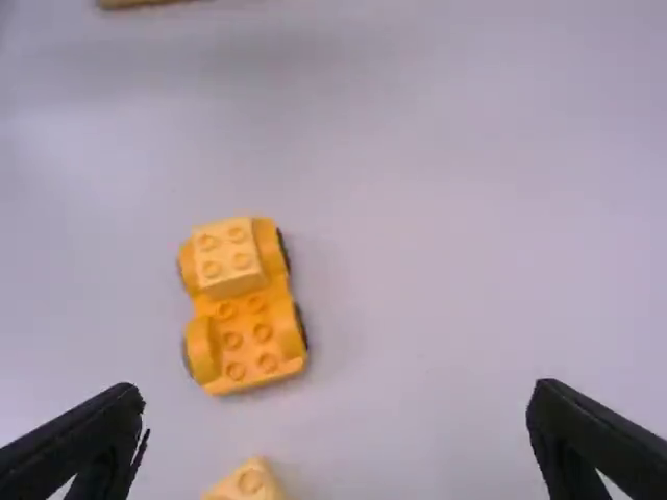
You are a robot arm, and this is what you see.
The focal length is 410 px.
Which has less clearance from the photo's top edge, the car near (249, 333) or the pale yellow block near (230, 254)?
The pale yellow block.
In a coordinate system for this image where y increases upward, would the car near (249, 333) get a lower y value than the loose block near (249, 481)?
No.
